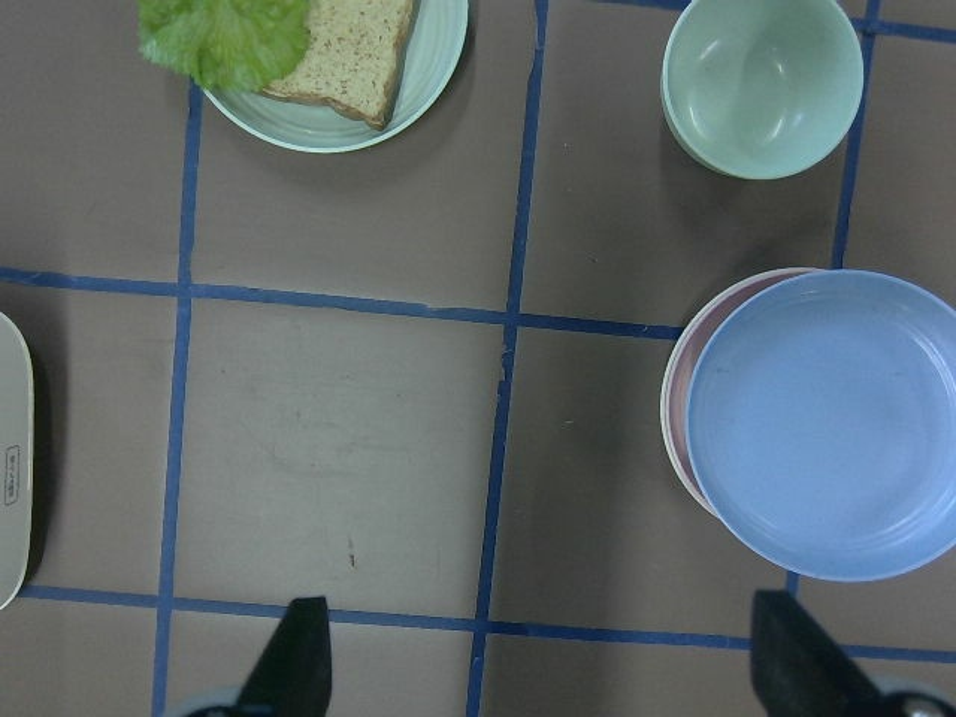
Determine the lateral and vertical displacement of the end effector required to align it with the pink plate seen at column 698, row 332 in the tool frame. In millimetres, please. Move 139 millimetres right and 40 millimetres up.
In the left-right direction, how far is the blue plate seen at column 822, row 396 from the fingers? In millimetres, please. It comes to 222 millimetres right.
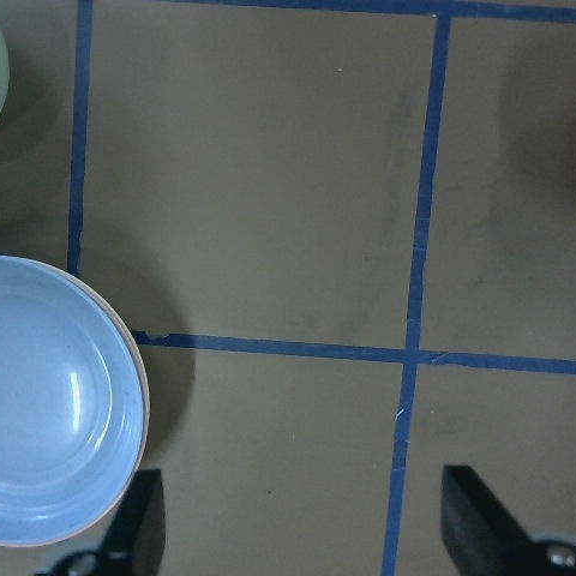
In the left-right direction, how far is the blue plate seen at column 10, row 387 from the fingers? In millimetres, please. It comes to 192 millimetres left.
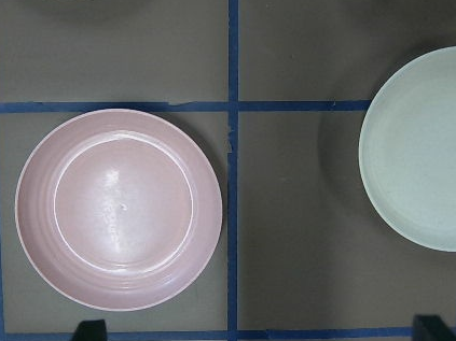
In the left-right direction, how far is the pink plate seen at column 120, row 196 from the fingers? In millimetres, please. It comes to 114 millimetres left.
